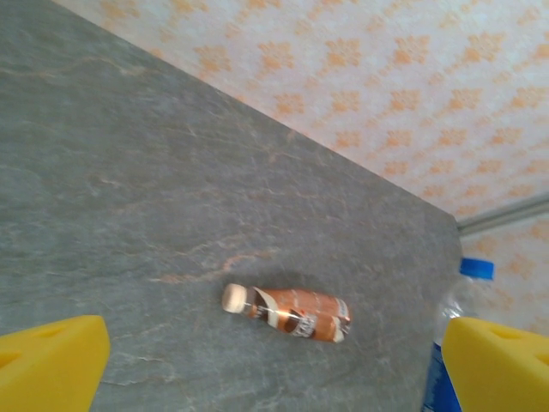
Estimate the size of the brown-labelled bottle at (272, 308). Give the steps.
Physical size ≈ 16.7 cm
Edges: (222, 300), (350, 321)
Size in the image = √((350 − 222)² + (321 − 300)²) = 130 px
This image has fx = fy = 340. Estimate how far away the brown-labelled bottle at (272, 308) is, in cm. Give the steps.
Depth = focal length × physical size ÷ size in the image = 340 × 16.7 ÷ 130 = 43.7 cm
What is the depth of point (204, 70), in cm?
51.5
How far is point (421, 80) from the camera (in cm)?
51.3
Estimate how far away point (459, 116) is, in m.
0.57
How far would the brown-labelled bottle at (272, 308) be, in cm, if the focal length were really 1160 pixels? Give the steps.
Depth = focal length × physical size ÷ size in the image = 1160 × 16.7 ÷ 130 = 149.0 cm
